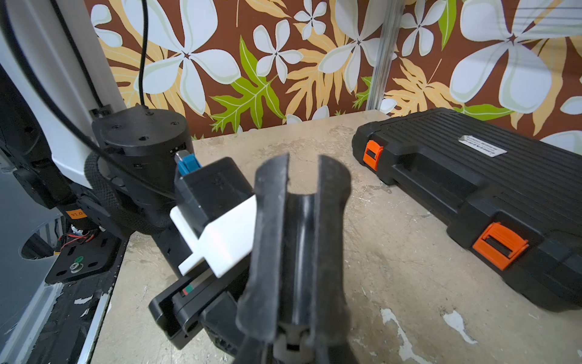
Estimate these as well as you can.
Q1. How far is the orange sticker from the end of the gripper fingers? No need to be exact.
A1. 37 cm

